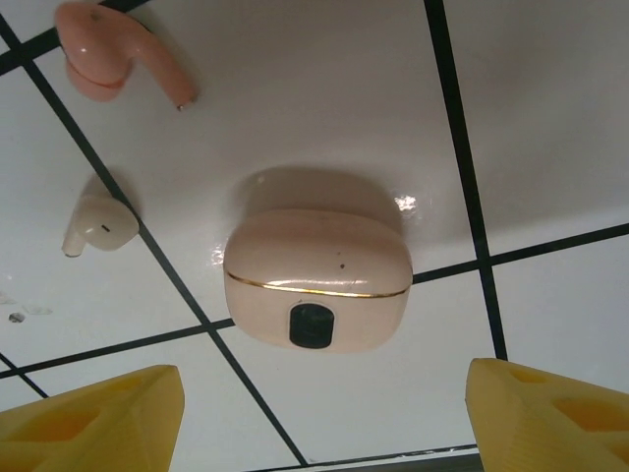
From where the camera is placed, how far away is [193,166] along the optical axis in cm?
11.2

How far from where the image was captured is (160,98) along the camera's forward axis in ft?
0.33

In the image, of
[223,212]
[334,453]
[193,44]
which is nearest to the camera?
[193,44]

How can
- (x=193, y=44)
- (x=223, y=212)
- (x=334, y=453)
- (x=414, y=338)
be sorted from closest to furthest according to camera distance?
(x=193, y=44), (x=223, y=212), (x=414, y=338), (x=334, y=453)

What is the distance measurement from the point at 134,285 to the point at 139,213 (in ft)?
0.10

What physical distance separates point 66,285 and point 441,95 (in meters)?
0.14

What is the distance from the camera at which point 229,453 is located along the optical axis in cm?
19.4

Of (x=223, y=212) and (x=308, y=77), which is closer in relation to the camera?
(x=308, y=77)

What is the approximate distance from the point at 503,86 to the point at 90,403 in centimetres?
11.3

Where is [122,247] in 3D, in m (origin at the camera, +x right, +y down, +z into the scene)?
(-0.064, 0.002, 0.130)

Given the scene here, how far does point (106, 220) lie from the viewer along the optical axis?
112 mm

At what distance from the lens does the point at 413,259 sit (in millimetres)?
122

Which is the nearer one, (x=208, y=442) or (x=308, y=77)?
(x=308, y=77)

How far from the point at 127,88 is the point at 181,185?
2.9cm

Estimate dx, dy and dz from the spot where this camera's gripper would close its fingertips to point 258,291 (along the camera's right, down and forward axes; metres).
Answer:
(-0.017, -0.020, 0.013)

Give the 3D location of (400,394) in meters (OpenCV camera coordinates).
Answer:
(0.035, 0.063, 0.158)

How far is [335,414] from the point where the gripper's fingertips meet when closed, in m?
0.09

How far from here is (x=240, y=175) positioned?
0.11 metres

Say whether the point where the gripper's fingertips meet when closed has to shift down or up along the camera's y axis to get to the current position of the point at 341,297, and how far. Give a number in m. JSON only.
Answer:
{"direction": "up", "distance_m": 0.019}

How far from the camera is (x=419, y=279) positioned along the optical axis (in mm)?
126

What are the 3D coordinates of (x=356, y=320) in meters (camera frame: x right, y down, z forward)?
(0.012, 0.022, 0.108)

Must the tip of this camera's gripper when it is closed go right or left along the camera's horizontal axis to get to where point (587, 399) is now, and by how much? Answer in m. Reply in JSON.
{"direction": "right", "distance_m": 0.047}

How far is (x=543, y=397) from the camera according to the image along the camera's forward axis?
69mm

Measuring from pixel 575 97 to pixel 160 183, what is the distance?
0.11 meters

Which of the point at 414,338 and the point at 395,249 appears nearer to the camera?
the point at 395,249

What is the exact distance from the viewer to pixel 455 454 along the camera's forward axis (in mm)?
177
